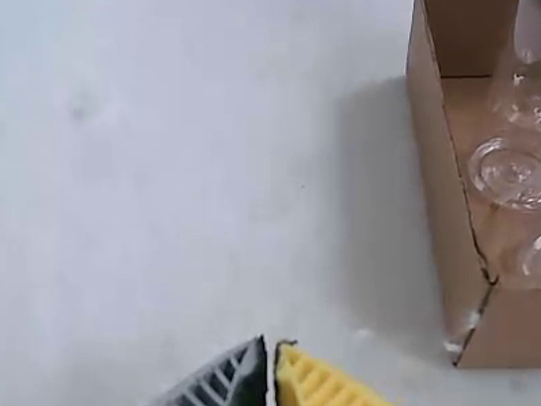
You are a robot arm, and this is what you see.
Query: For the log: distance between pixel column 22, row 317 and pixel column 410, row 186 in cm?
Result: About 15.3 cm
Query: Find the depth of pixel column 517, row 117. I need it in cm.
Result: About 23.0 cm
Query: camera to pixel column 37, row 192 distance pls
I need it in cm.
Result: About 25.4 cm
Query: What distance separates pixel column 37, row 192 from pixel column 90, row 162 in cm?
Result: About 2.4 cm
